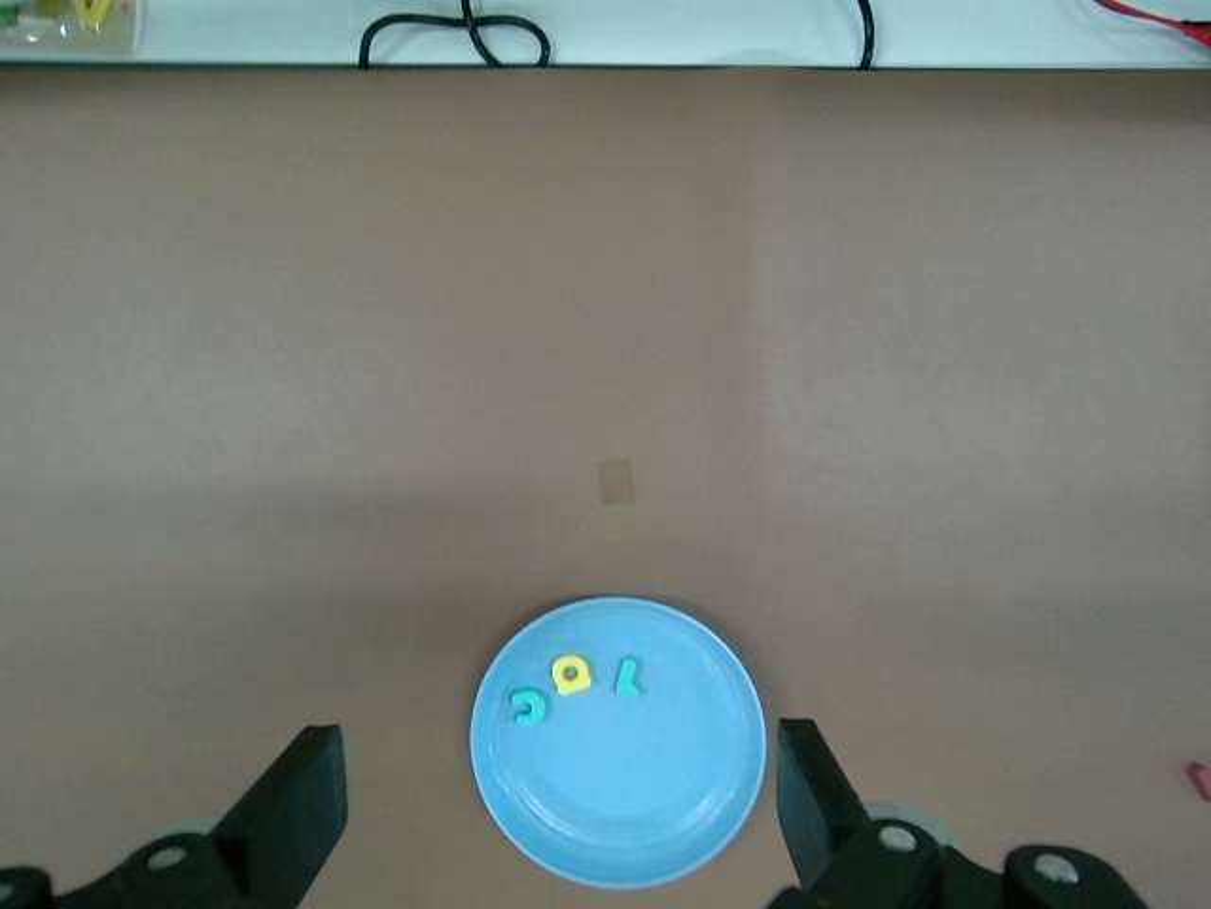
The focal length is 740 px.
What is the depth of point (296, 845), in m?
0.126
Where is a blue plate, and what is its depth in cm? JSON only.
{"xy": [619, 724], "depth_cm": 50.6}
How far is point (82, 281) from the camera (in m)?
0.520
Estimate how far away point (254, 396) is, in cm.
51.7
